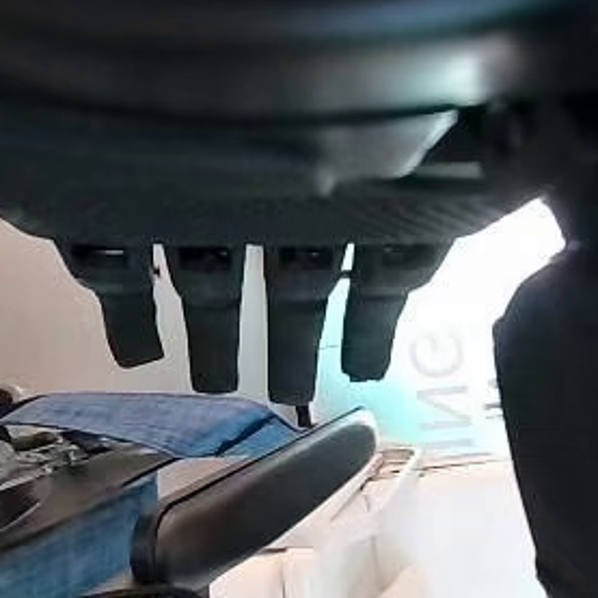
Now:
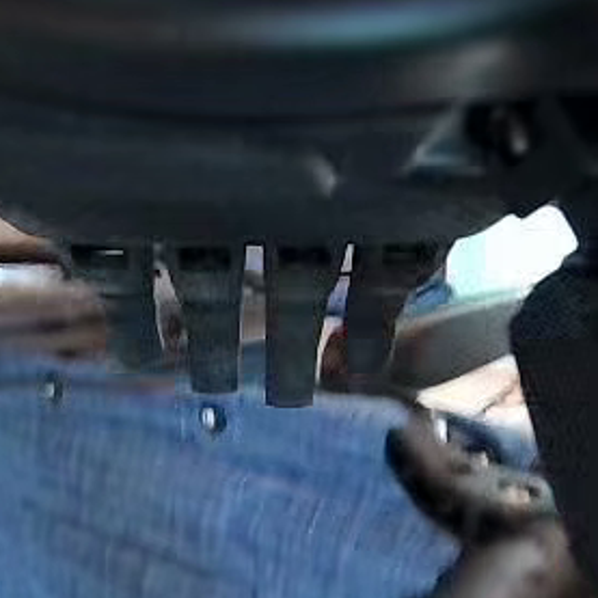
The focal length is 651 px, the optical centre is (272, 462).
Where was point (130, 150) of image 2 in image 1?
on the gripper
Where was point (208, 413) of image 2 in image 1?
out of view
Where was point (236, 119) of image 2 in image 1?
on the gripper
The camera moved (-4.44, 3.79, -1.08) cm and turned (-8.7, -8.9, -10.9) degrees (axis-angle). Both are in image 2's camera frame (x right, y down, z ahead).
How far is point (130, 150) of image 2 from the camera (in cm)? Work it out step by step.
In image 1: it moves with the camera, so can't triangulate
Depth by eye ≈ 5.8 cm
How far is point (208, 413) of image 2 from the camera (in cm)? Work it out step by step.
In image 1: out of view, so can't triangulate
Depth by eye ≈ 30.7 cm
